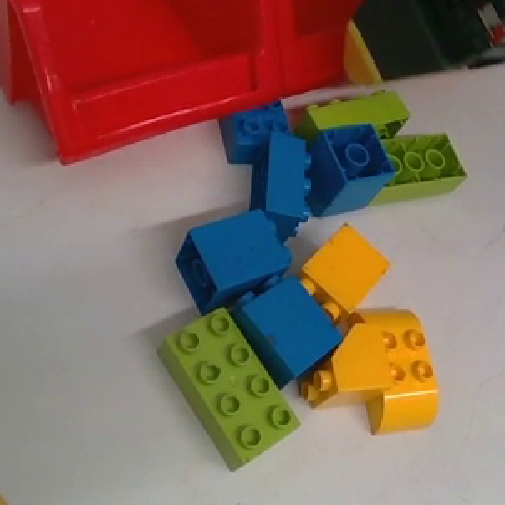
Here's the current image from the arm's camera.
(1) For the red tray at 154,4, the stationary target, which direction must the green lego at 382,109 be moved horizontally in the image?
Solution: Left.
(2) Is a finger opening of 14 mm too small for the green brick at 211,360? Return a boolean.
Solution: True
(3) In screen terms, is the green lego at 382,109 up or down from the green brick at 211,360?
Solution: Up.
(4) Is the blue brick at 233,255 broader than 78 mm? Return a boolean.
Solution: False
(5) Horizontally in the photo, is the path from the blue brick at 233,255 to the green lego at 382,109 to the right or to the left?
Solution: Right.
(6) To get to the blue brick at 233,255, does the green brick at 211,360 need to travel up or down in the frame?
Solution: Up.
